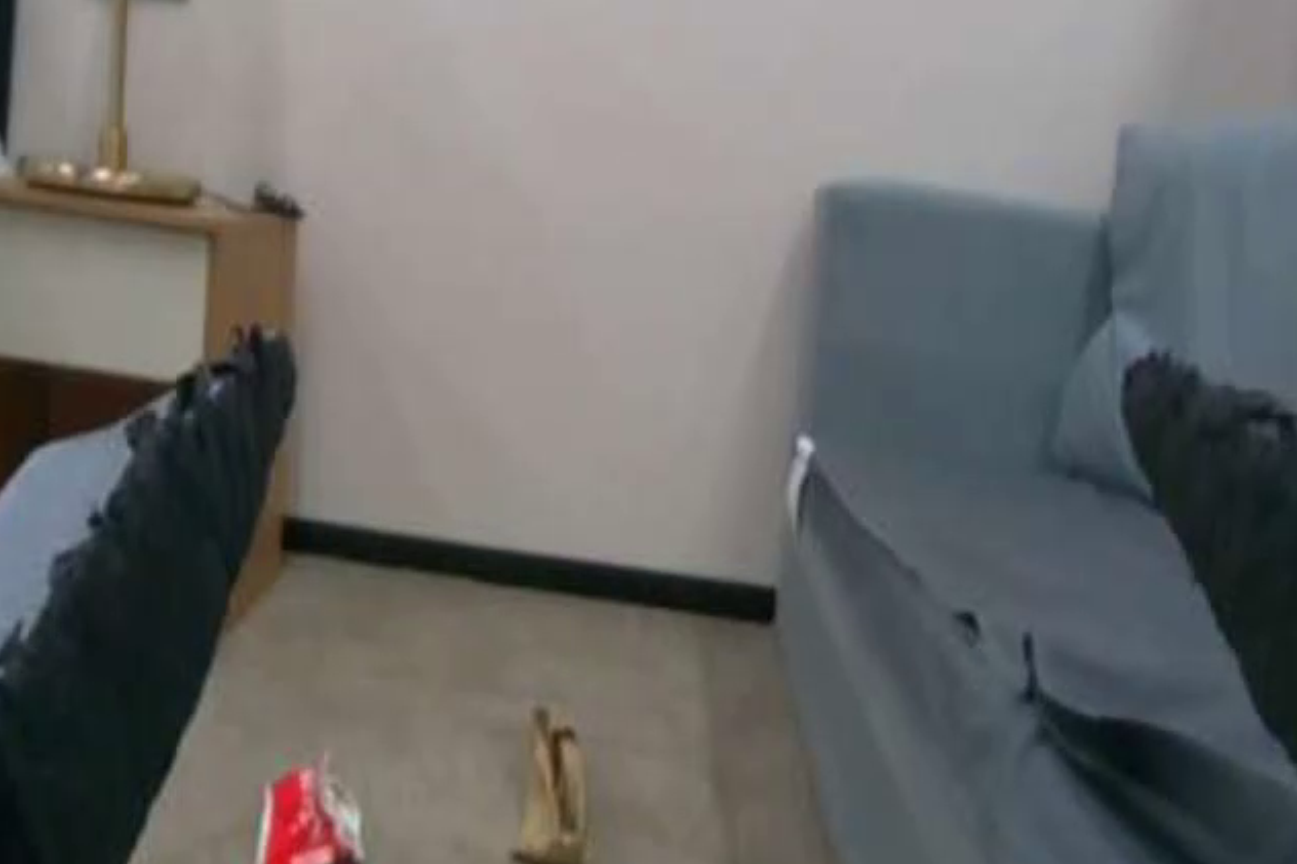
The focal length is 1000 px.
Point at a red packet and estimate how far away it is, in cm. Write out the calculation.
Location: (306, 834)
Opposite edges: (259, 833), (362, 833)
Size in the image = 362 - 259 = 103 px
Physical size: about 10.0 cm
Distance = focal length * physical size / size in the image = 1000 * 10.0 / 103 = 97.1 cm
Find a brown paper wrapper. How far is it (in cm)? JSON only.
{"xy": [551, 797], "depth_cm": 108.2}
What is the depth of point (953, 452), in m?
1.525
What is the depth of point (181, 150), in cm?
167.2
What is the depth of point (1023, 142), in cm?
165.7
